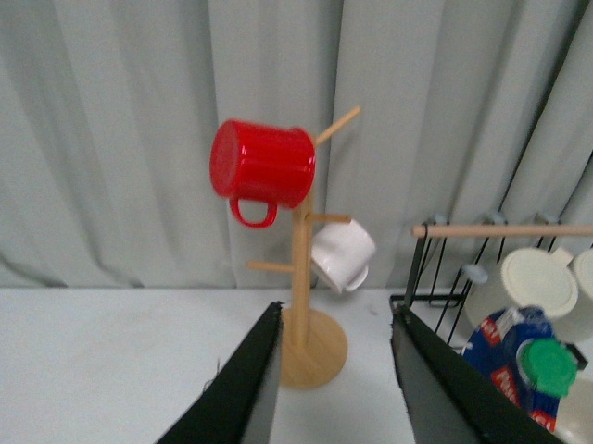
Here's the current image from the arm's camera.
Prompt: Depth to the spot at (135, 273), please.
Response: 54.9 cm, roughly.

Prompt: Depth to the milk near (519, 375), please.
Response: 25.3 cm, roughly.

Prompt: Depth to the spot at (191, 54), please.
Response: 36.3 cm, roughly.

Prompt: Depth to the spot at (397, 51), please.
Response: 35.0 cm, roughly.

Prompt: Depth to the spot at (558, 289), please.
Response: 36.4 cm, roughly.

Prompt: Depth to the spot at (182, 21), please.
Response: 34.4 cm, roughly.

